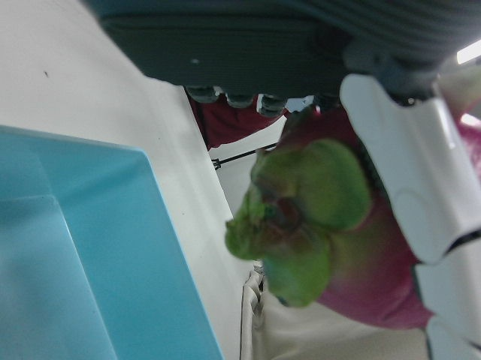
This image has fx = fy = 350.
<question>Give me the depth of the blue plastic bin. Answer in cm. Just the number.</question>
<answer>35.1</answer>
